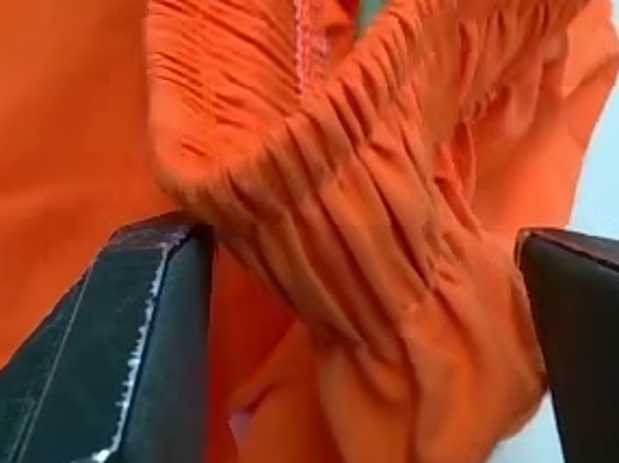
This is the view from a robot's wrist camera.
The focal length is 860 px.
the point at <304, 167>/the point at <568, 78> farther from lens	point at <568, 78>
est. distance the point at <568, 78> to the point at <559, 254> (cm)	4
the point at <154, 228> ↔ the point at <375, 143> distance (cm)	2
